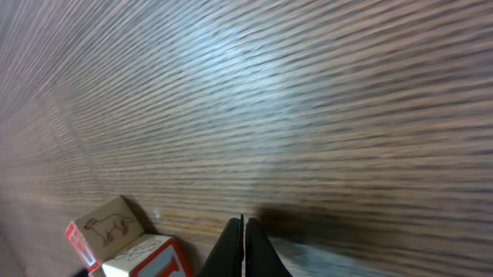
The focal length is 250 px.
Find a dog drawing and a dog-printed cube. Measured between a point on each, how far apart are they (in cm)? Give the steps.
Dog drawing: pixel (113, 222), depth ≈ 14.6 cm
Dog-printed cube: pixel (102, 231), depth ≈ 14.0 cm
Offset across the image ≈ 0.5 cm
Depth offset = 14.6 − 14.0 = 0.6 cm
Distance = √(offset across the image² + depth offset²) = √(0.5² + 0.6²) = 0.8 cm
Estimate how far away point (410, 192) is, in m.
0.064
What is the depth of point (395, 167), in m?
0.064
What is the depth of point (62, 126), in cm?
17.6
